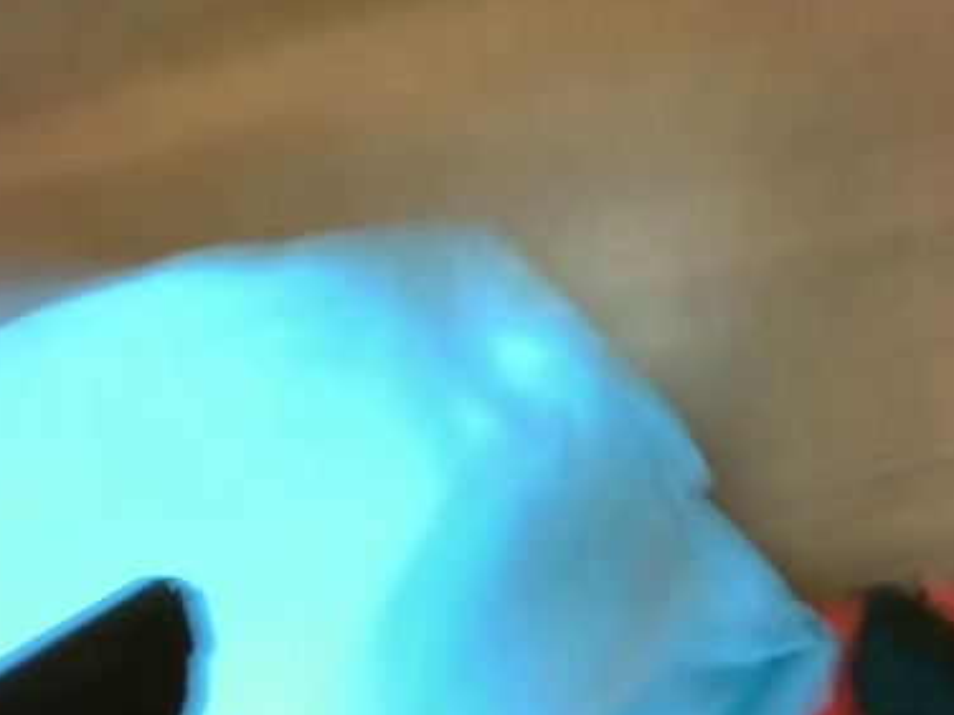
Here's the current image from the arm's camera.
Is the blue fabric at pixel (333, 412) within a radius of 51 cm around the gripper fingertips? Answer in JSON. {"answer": true}
